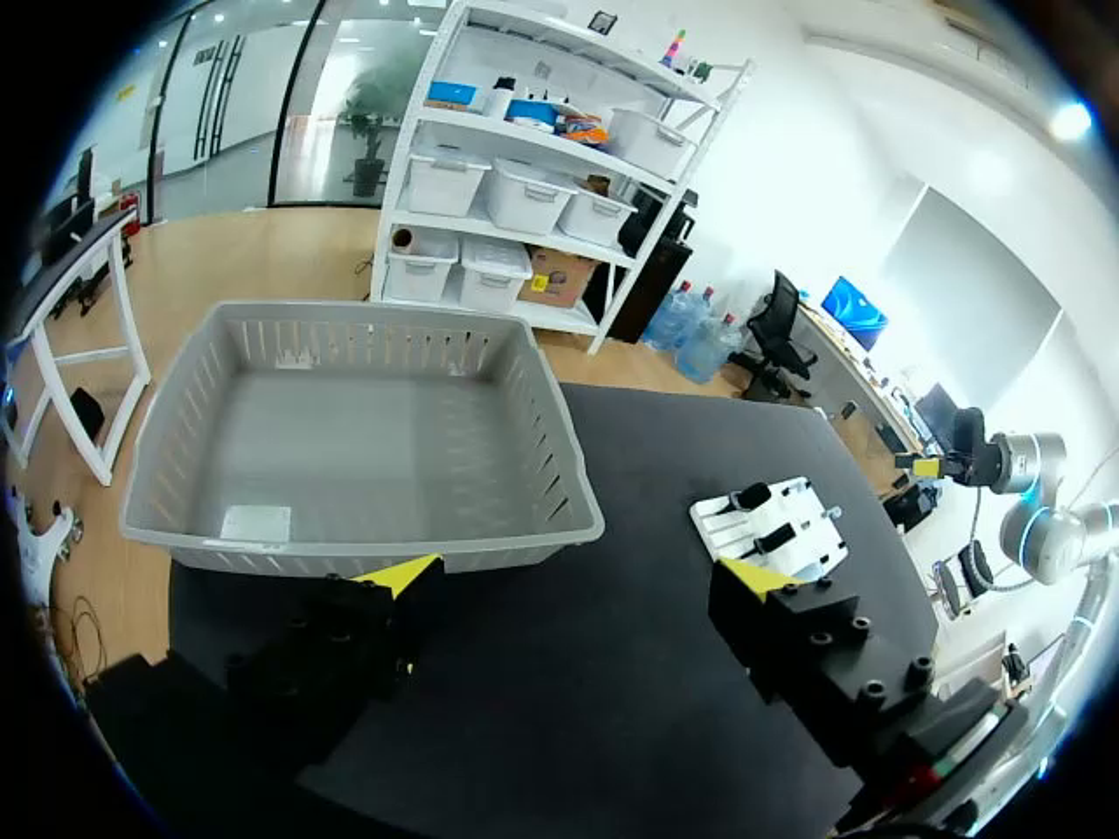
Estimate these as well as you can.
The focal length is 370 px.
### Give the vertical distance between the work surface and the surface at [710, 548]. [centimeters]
0.0

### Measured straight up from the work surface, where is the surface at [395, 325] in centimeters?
6.1

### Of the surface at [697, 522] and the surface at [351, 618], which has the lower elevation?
surface at [697, 522]

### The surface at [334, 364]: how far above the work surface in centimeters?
1.8

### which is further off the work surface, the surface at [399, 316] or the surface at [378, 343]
surface at [399, 316]

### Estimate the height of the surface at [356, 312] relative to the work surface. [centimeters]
7.2

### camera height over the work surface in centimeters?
27.1

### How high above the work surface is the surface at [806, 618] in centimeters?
22.2

